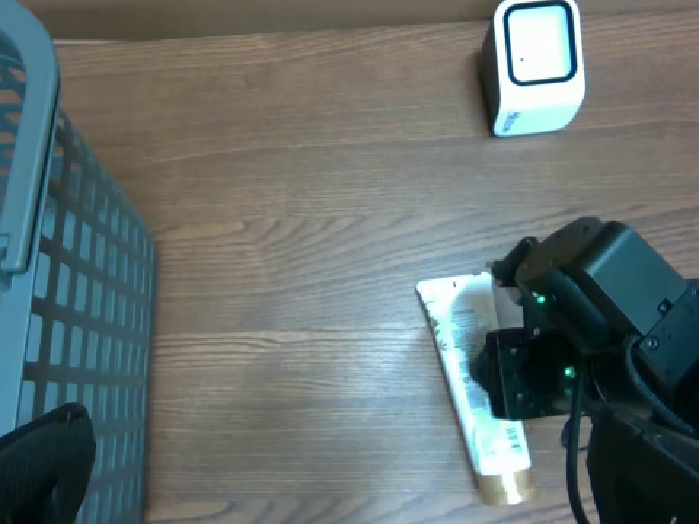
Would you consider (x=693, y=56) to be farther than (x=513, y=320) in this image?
Yes

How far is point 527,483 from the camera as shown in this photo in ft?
1.41

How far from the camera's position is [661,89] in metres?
0.56

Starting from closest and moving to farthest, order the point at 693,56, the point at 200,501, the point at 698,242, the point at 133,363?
the point at 133,363 < the point at 200,501 < the point at 698,242 < the point at 693,56

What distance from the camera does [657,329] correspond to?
9.58 inches

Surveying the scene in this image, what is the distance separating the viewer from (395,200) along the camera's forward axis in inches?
20.82

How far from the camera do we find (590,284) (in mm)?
247

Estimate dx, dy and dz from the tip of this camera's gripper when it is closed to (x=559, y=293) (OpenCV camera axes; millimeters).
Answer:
(121, -17, 171)

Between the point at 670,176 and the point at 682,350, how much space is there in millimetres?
371

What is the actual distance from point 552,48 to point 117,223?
456 millimetres

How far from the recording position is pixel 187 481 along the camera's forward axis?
453 millimetres

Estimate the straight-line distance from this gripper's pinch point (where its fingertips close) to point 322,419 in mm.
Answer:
392

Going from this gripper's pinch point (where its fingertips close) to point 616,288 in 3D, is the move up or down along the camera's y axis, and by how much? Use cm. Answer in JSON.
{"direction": "up", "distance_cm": 2.0}

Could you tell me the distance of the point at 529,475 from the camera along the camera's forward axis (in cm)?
43.2

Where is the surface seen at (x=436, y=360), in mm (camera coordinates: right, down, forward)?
(87, 99, 481)

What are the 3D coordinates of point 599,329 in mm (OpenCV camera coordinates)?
(137, 37, 263)

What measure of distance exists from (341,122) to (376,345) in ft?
0.86

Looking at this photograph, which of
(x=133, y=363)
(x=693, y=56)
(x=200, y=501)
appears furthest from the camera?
(x=693, y=56)

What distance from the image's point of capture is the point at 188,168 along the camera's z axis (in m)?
0.54

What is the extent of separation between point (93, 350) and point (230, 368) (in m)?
0.17

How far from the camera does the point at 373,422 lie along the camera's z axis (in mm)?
466

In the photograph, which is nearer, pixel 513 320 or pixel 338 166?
pixel 513 320

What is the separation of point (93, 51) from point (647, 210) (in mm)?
686

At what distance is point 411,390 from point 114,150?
436 millimetres

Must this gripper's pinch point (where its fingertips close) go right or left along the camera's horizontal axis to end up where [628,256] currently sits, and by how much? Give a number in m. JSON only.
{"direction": "right", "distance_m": 0.147}

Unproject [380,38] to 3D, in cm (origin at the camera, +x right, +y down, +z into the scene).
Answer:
(3.8, -27.7, 58.6)

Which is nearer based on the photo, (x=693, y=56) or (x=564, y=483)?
(x=564, y=483)
